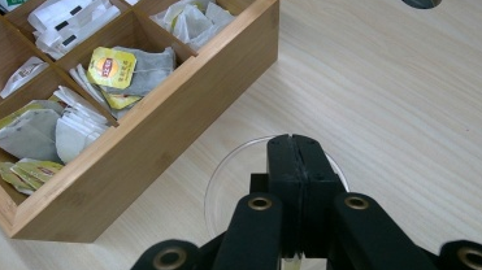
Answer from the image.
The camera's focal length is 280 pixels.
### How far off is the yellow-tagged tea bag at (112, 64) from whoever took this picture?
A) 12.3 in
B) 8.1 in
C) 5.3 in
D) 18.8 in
B) 8.1 in

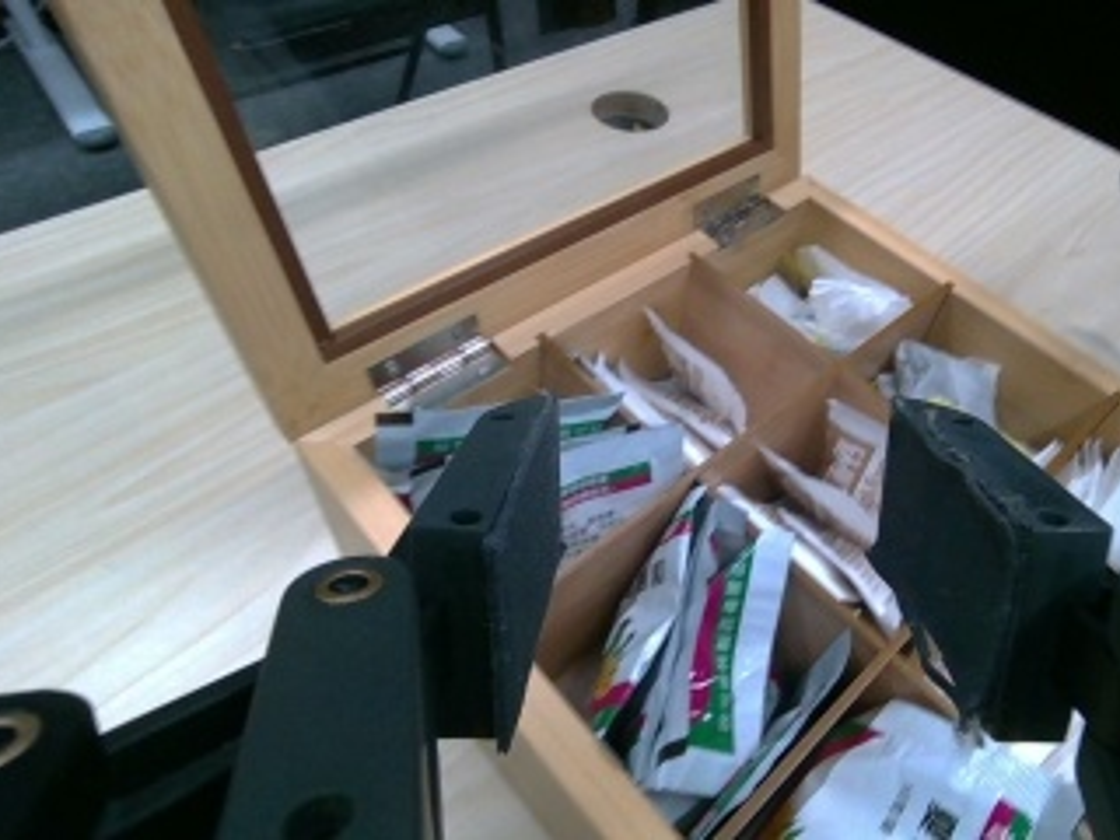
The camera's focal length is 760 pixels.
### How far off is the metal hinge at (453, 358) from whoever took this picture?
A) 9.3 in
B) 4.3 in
A) 9.3 in

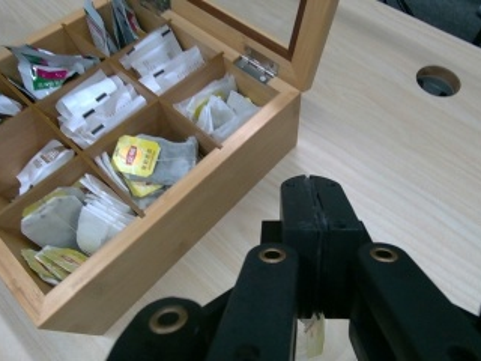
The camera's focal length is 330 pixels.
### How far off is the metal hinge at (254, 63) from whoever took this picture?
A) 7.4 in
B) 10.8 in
B) 10.8 in

